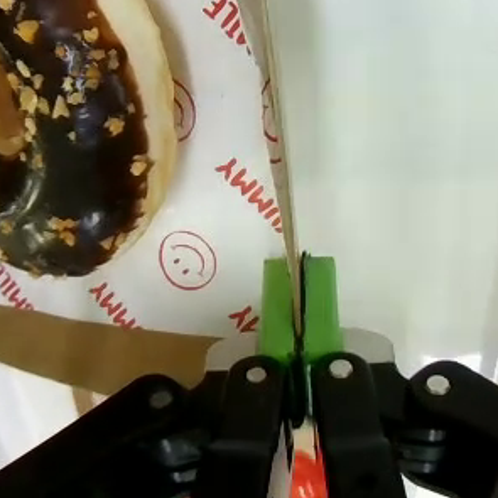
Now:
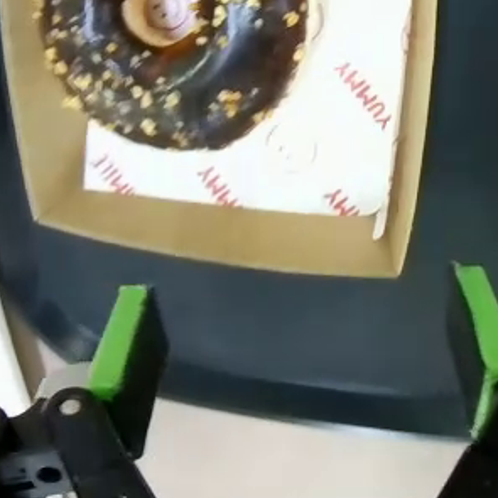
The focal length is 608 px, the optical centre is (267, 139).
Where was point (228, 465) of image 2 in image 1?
out of view
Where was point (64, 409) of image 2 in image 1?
on the gripper
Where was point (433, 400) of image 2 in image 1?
out of view
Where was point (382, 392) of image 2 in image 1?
out of view
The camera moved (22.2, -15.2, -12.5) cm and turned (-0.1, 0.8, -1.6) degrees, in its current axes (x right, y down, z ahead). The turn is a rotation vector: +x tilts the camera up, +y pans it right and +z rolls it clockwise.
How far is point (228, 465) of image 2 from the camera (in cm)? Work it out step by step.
Match in image 1: out of view, so can't triangulate
Depth ≈ 27.9 cm
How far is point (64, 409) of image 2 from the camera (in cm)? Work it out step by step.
Match in image 1: it moves with the camera, so can't triangulate
Depth ≈ 9.4 cm
